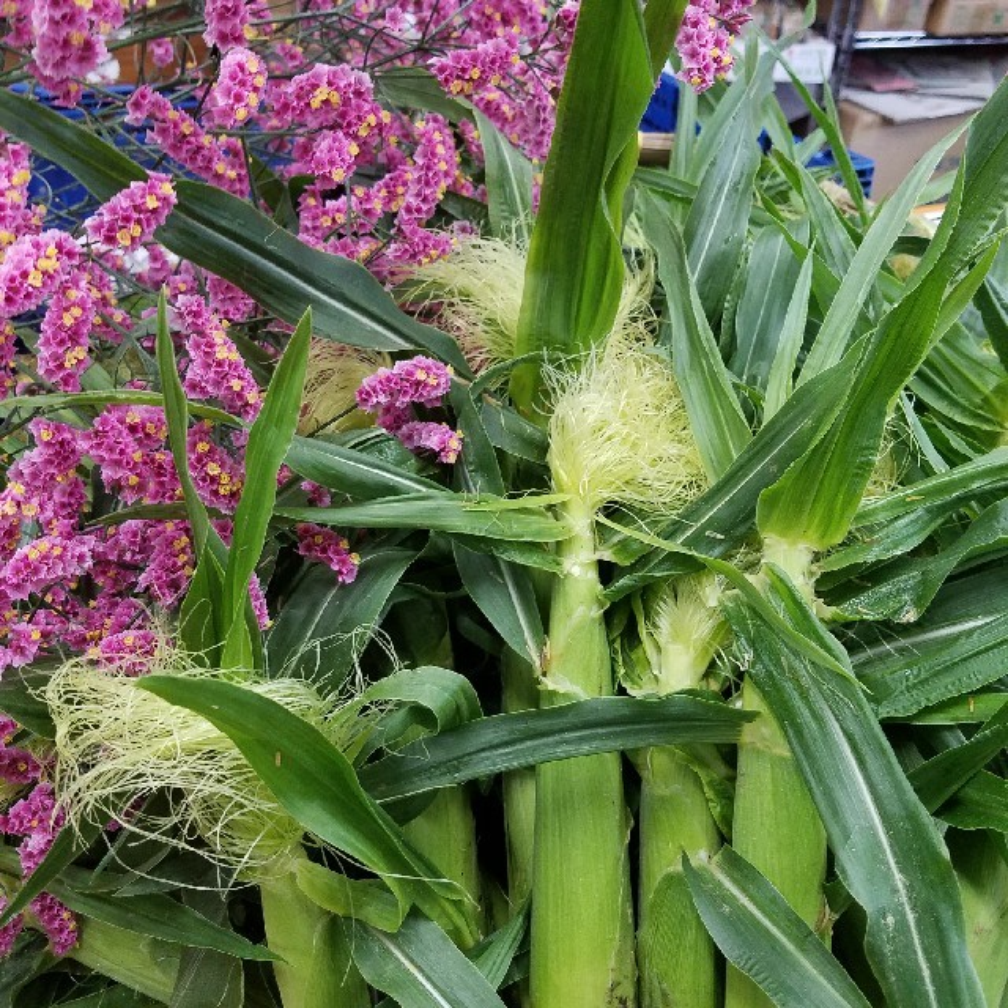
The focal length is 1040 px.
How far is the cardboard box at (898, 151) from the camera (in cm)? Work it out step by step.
Endpoints: (838, 111), (974, 111)
Actual size: about 36.1 cm
Size in pixels = 974 - 838 = 136 px
Depth = focal length * actual size / size in pixels = 1040 * 36.1 / 136 = 276.1 cm
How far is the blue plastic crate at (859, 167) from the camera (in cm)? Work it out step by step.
Endpoints: (811, 156), (872, 186)
Actual size: about 11.9 cm
Size in pixels = sqrt((872 - 811)^2 + (186 - 156)^2) = 68 px
Depth = focal length * actual size / size in pixels = 1040 * 11.9 / 68 = 182.0 cm
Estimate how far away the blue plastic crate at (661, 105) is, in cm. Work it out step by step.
Endpoints: (665, 71), (657, 133)
Actual size: about 13.0 cm
Size in pixels = sqrt((665 - 657)^2 + (133 - 71)^2) = 63 px
Depth = focal length * actual size / size in pixels = 1040 * 13.0 / 63 = 214.6 cm
